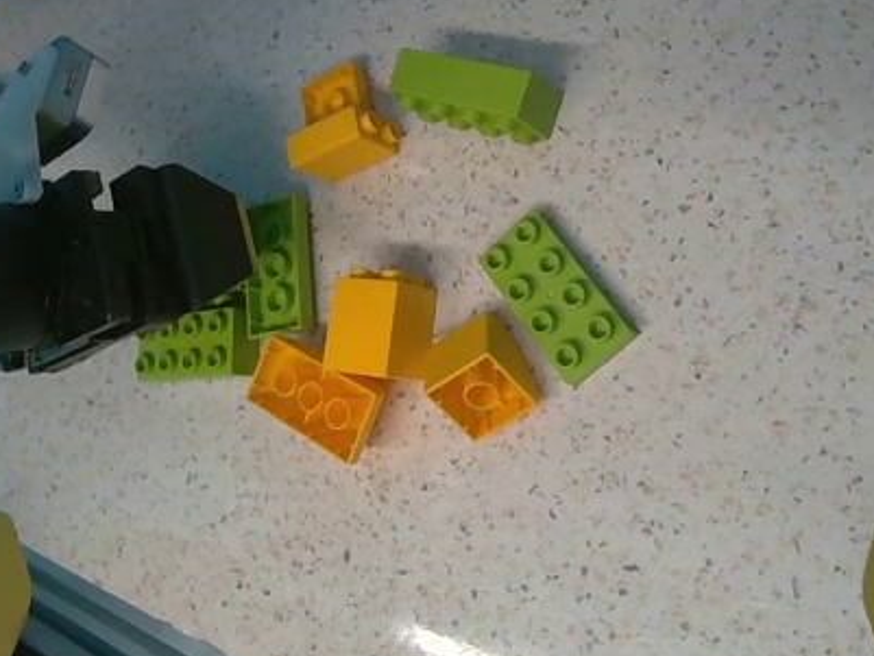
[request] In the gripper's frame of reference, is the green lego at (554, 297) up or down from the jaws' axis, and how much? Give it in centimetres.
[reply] down by 9.3 cm
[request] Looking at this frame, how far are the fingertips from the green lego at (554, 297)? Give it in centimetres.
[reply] about 23.6 cm
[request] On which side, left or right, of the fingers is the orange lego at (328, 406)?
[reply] left
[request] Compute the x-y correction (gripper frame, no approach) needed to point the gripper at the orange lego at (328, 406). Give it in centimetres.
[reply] left by 4.5 cm, down by 15.0 cm
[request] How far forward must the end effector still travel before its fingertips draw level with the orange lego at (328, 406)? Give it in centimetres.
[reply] about 22.0 cm
